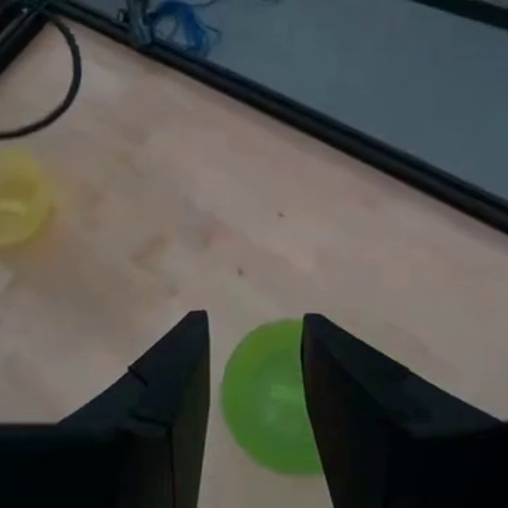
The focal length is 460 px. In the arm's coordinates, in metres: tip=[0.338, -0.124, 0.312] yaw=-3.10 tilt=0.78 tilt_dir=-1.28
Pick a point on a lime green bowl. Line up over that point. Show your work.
Lime green bowl: pixel (263, 395)
Where the gripper would land: (303, 413)
Offset right in the image: about -0.034 m
Offset up in the image: about 0.015 m
Image right, in the arm's axes = (cos(yaw), sin(yaw)) = (cos(-3.10), sin(-3.10)) = (-0.999, -0.042)
Image up, in the arm's axes = (-sin(yaw), cos(yaw)) = (0.042, -0.999)
Move = offset right * image right + offset up * image up = -0.034 * (-0.999, -0.042) + 0.015 * (0.042, -0.999) = (0.035, -0.014) m
Target = tip + move = (0.338, -0.124) + (0.035, -0.014) = (0.373, -0.138) m
Distance to move = sqrt(0.035^2 + (-0.014)^2) = 0.038 m
Already lined up (within 0.02 m)? 0.038 >= 0.02, so no
